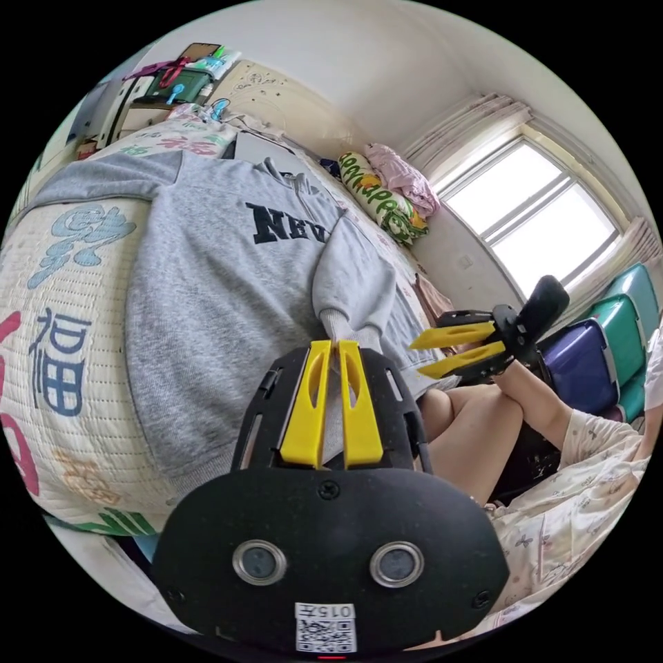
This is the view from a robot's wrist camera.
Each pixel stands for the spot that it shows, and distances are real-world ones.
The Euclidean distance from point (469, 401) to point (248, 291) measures 56.4 cm.
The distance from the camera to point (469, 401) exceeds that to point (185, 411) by 29.7 cm.
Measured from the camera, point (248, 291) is 23.9 cm away.
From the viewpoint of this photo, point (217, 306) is 20.8 cm away.
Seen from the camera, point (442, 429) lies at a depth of 43.8 cm.
